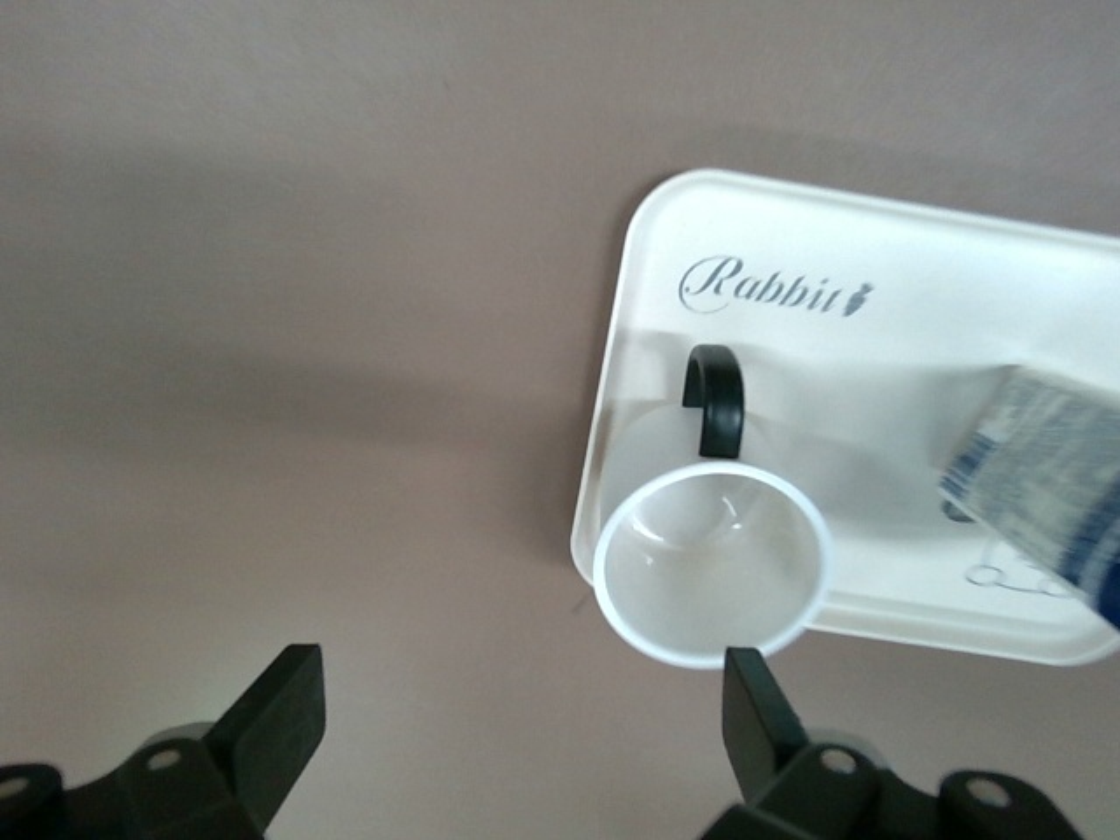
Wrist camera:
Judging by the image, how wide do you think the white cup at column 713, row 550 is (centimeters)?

Best guess: 8.9 cm.

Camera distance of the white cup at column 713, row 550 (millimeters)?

Somewhere near 353 mm.

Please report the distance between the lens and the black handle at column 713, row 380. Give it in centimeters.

Its depth is about 25.9 cm.

